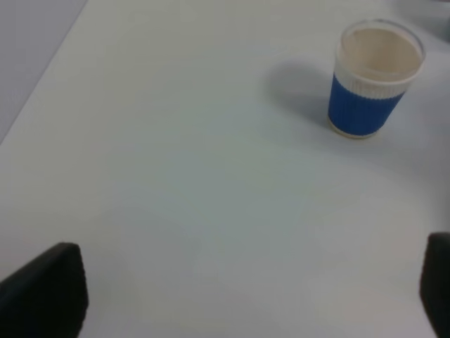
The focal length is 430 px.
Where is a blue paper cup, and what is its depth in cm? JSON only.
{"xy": [373, 80], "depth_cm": 34.7}
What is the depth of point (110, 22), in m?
0.529
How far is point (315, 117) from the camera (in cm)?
44.3
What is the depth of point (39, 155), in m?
0.413
